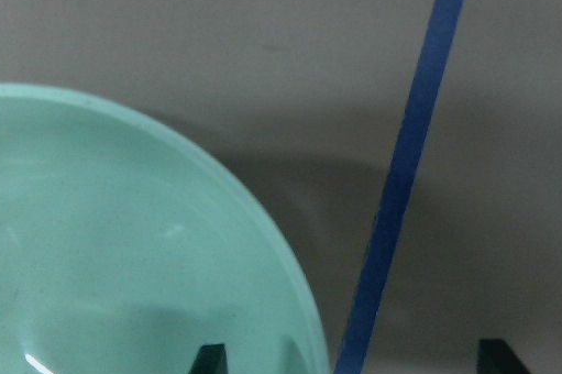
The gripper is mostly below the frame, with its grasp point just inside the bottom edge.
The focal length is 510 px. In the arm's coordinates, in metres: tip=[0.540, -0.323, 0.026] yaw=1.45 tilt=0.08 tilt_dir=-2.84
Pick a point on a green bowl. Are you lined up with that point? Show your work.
Green bowl: at (116, 253)
Going straight down, the gripper lands at: (347, 333)
Gap right in the picture ≈ -0.080 m
Gap up in the picture ≈ 0.033 m
Picture right, in the arm's axes = (cos(yaw), sin(yaw)) = (cos(1.45), sin(1.45)) = (0.121, 0.993)
Picture up, in the arm's axes = (-sin(yaw), cos(yaw)) = (-0.993, 0.121)
Move = gap right · picture right + gap up · picture up = -0.080 · (0.121, 0.993) + 0.033 · (-0.993, 0.121) = (-0.042, -0.075) m
Goal = tip + move = (0.540, -0.323) + (-0.042, -0.075) = (0.498, -0.398) m
Length of the move = √((-0.042)² + (-0.075)²) = 0.086 m
Lined up (within 0.02 m)? 0.086 ≥ 0.02, so no
